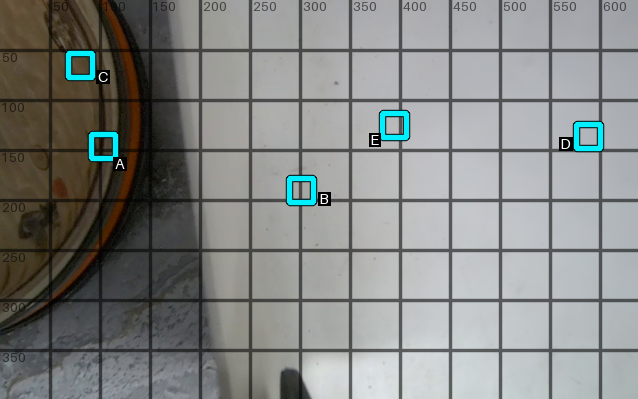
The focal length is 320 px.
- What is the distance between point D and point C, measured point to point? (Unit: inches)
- approximately 7.7 in
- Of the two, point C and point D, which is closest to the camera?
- point C
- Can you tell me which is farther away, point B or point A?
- point B
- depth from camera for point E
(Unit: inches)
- approximately 5.5 in
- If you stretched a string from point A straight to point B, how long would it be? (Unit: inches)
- approximately 2.9 in
